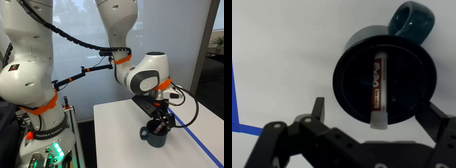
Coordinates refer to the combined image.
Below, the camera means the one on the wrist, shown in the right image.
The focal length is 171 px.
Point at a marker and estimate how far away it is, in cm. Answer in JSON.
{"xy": [380, 86], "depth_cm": 18.8}
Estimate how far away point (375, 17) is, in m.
0.230
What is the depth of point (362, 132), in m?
0.325
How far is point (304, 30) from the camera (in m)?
0.248
